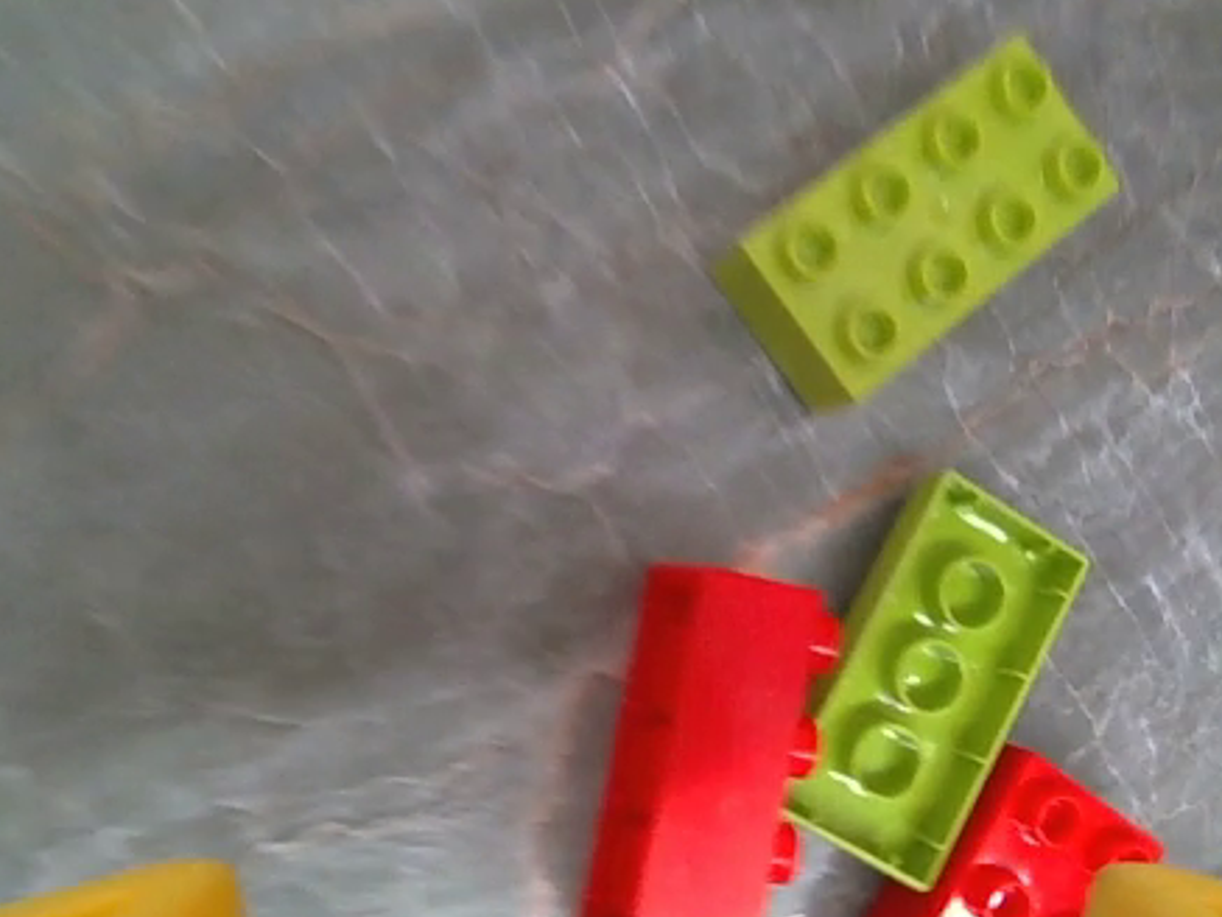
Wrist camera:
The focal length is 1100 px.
In camera terms, the target is the lime green brick at pixel column 924, row 225: what left/right, up/down and forward/back move should the red lego at pixel column 731, row 647 make to get there? [cm] 3.3 centimeters right, 6.6 centimeters up and 2.2 centimeters forward
I'm curious, is the lime green brick at pixel column 924, row 225 narrower than 5 centimeters? Yes or no? Yes
